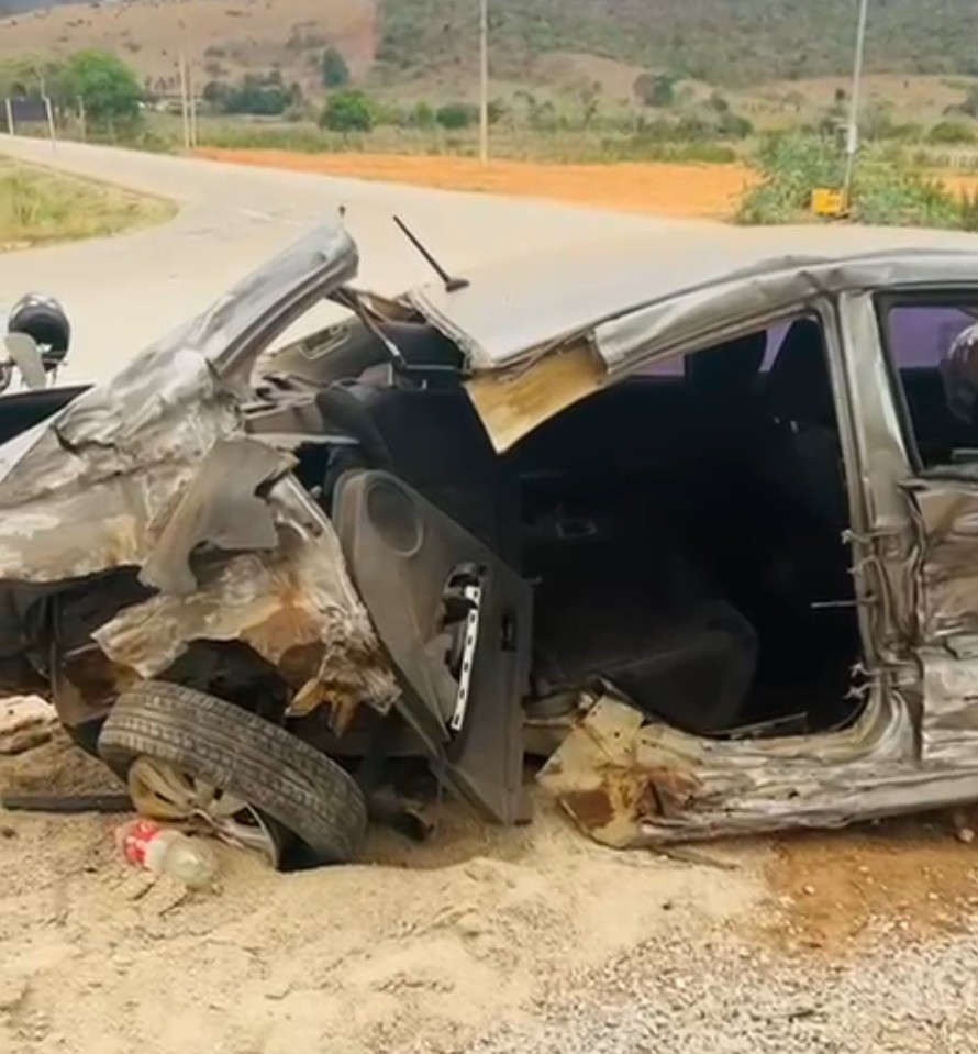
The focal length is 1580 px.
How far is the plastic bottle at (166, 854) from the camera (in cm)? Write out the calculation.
Endpoints: (116, 833), (218, 873)
Actual span ≈ 25.4 cm
Span in the image = √((218 - 116)² + (873 - 833)²) = 110 px
Depth = focal length × actual span / span in the image = 1580 × 25.4 / 110 = 364.8 cm
